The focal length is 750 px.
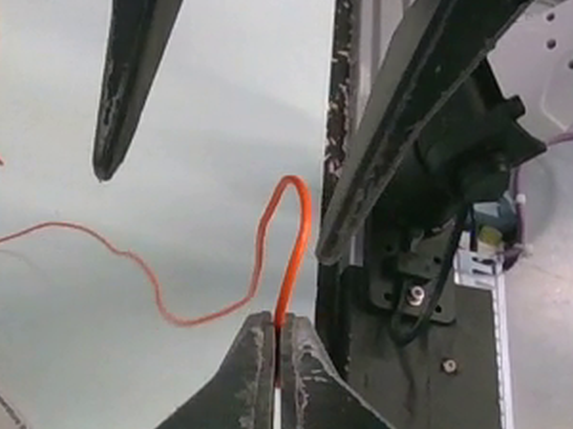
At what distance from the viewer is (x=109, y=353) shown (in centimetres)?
45.0

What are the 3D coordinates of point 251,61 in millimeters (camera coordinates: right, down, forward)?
(-28, -122, 605)

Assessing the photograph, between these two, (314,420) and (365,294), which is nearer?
(314,420)

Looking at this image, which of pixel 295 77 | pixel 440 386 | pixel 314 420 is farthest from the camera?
pixel 295 77

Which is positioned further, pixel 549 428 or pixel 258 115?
pixel 258 115

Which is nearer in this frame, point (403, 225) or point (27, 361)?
point (27, 361)

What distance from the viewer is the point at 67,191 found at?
49.2 centimetres

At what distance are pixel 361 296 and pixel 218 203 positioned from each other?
0.121 metres

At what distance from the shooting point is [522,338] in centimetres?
55.9

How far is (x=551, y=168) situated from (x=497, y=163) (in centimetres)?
22.0

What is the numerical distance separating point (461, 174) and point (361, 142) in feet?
1.039

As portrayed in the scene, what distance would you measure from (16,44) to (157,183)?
0.144 meters

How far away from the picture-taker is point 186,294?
1.595 feet

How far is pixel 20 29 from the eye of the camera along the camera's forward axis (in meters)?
0.541

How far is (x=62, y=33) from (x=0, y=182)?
0.136 meters

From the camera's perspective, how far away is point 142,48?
16.7cm

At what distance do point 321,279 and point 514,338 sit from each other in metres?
0.155

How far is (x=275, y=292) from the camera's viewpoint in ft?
1.673

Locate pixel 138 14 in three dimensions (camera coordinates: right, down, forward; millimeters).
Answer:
(-32, -44, 164)

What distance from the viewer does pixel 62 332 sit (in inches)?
17.55

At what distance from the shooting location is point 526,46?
446mm

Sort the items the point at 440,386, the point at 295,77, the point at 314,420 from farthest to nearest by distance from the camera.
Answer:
the point at 295,77, the point at 440,386, the point at 314,420

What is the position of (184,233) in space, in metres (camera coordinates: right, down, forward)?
(-0.069, 0.013, 0.507)
